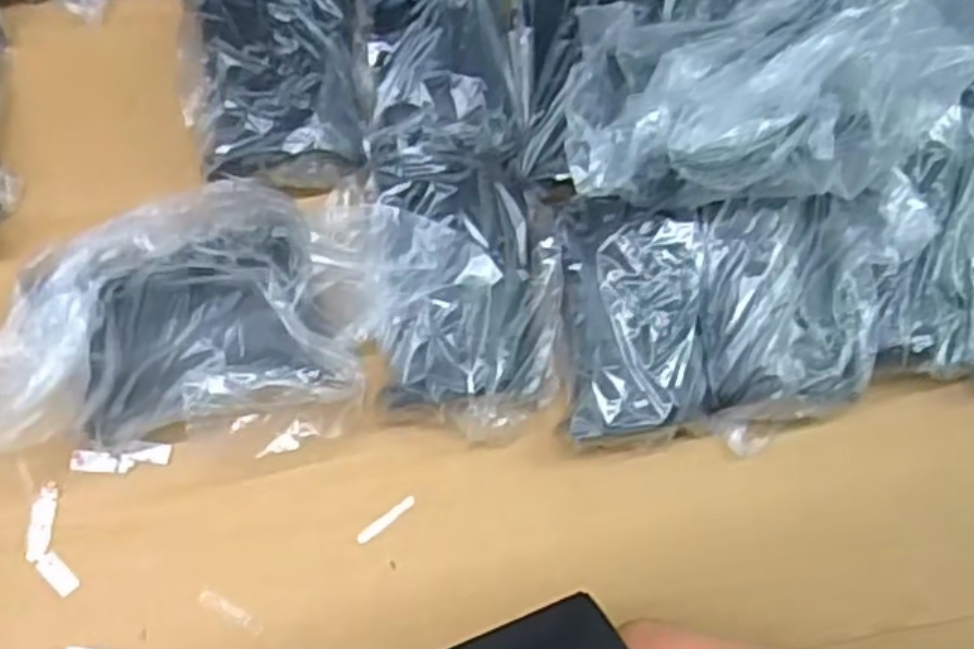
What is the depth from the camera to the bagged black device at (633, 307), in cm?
27.3
